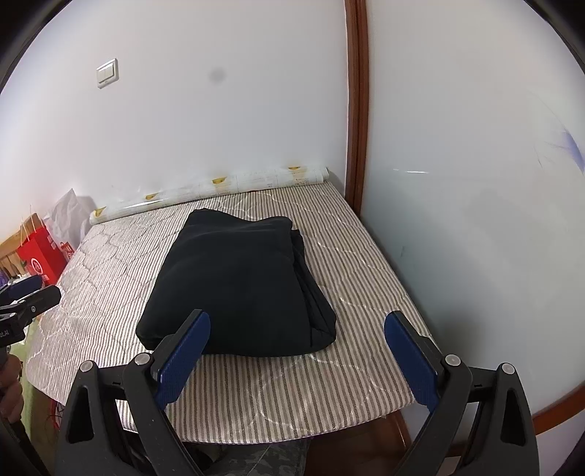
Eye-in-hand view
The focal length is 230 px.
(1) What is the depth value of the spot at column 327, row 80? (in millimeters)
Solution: About 572 mm
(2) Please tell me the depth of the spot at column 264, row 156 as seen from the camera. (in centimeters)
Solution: About 70.5 cm
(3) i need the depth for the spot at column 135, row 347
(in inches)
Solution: About 11.2 in
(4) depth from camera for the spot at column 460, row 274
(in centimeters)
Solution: About 35.7 cm
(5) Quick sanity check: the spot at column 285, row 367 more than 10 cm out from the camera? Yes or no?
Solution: Yes
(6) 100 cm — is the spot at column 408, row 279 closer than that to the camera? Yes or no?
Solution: Yes
